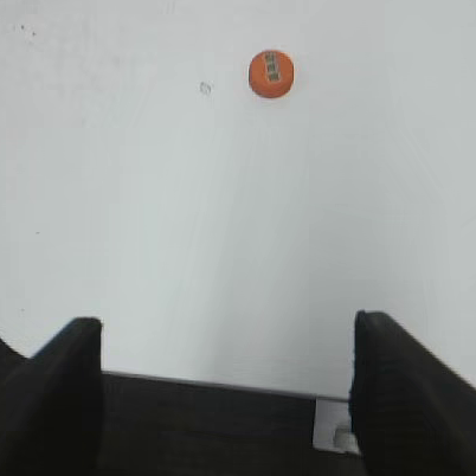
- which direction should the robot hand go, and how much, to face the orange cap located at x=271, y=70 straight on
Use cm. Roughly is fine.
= right: 3 / up: 2
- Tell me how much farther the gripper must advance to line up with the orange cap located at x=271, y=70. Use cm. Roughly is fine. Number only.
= 28
